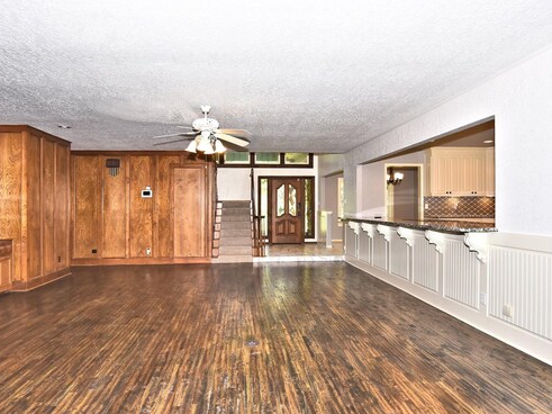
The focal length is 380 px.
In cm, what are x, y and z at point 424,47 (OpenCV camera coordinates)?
(121, -129, 309)

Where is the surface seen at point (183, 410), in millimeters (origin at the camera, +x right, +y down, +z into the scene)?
(-584, 1288, 2378)

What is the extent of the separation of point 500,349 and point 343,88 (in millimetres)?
2995

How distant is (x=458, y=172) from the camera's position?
821 centimetres

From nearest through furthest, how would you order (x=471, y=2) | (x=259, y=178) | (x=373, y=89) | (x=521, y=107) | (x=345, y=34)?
(x=471, y=2), (x=345, y=34), (x=521, y=107), (x=373, y=89), (x=259, y=178)

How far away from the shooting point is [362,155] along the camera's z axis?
311 inches

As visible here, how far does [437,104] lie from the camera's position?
15.5 feet

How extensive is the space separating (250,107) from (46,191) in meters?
4.16

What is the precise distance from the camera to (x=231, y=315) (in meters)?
4.50

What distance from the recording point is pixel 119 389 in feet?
8.69

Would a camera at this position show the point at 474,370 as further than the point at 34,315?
No

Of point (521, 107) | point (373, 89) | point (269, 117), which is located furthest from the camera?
point (269, 117)

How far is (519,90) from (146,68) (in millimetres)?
3460

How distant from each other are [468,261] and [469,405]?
84.4 inches

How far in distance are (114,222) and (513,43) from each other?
26.6 feet

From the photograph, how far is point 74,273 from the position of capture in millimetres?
7633

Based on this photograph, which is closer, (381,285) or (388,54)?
(388,54)

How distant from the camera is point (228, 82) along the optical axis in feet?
13.0

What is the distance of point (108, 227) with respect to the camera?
28.4 feet

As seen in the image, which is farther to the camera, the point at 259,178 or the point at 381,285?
the point at 259,178

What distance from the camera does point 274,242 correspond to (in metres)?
12.6

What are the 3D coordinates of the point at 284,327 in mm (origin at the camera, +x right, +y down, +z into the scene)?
(97, 1288, 4000)

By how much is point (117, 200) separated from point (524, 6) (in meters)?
8.23
